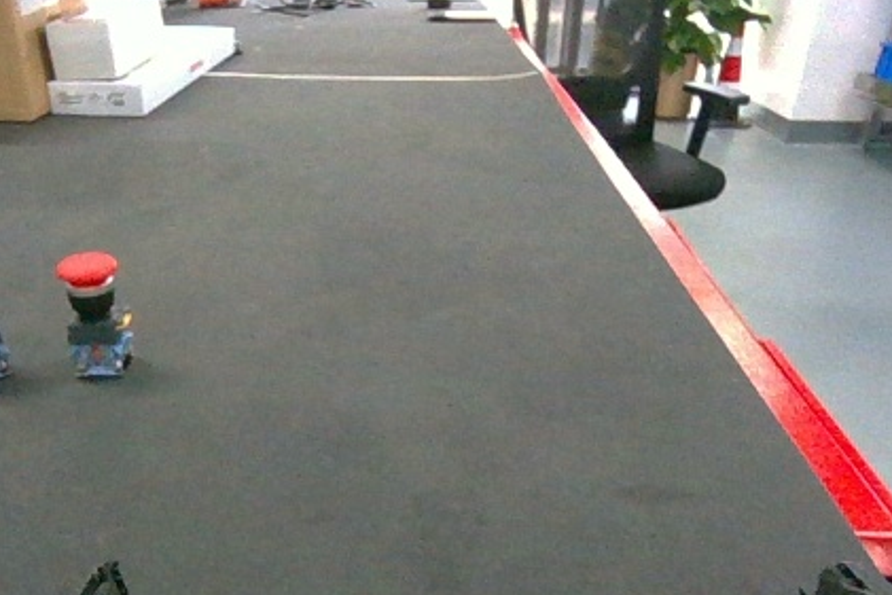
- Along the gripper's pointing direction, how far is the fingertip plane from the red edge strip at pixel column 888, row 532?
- 0.284 meters
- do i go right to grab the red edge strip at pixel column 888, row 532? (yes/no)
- yes
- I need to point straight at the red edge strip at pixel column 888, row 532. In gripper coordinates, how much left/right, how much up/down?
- right by 0.256 meters, down by 0.219 meters
